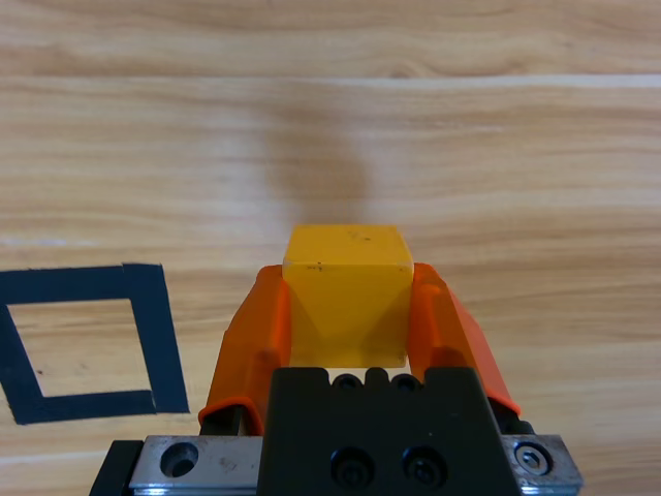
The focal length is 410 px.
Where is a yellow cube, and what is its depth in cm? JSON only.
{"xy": [347, 274], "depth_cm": 13.1}
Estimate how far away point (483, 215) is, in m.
0.21
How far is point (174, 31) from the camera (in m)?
0.16
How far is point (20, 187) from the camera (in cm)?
18.4
